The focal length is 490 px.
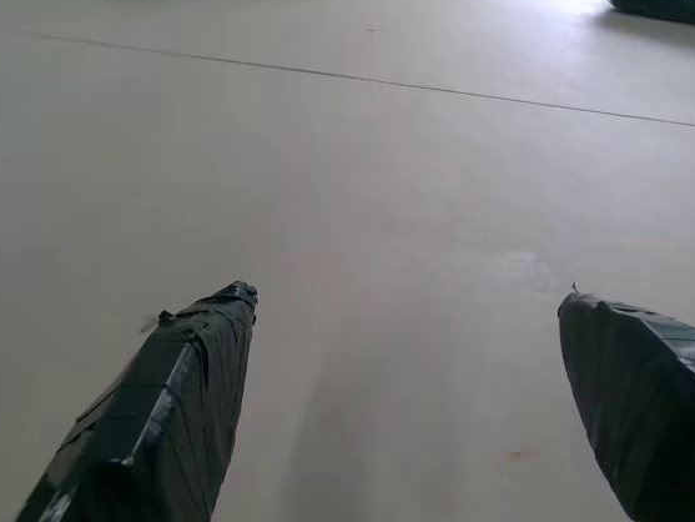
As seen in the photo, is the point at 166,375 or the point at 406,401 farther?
the point at 406,401

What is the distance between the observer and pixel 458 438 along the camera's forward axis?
0.131 metres

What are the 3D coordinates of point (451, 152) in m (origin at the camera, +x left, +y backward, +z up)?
(-0.052, -0.248, 0.054)

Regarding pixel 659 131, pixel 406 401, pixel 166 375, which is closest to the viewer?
pixel 166 375

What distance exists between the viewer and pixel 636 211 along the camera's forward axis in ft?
0.701

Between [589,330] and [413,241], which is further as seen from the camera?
[413,241]

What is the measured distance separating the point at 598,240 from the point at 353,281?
10.3cm

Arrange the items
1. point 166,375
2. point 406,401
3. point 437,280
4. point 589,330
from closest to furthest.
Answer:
point 166,375
point 589,330
point 406,401
point 437,280

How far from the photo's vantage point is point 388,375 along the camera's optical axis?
0.148 m

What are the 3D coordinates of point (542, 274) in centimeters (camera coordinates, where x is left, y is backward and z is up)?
(-7.3, -18.4, -0.5)

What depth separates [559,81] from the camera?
31.1cm

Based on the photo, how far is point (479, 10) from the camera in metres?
0.407

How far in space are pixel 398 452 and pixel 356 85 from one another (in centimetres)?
23.3

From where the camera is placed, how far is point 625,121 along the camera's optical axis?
27.5 centimetres

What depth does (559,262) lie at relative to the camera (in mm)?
188

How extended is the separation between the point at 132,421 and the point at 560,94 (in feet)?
1.020

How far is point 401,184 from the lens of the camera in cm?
22.6

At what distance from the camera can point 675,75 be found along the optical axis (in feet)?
1.057

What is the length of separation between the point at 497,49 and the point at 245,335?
1.074 feet

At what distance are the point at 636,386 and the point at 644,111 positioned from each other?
270mm

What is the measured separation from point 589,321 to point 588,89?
268 millimetres

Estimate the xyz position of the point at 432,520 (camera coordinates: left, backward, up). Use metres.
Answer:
(-0.020, -0.115, -0.062)

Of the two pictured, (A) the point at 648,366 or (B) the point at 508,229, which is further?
(B) the point at 508,229
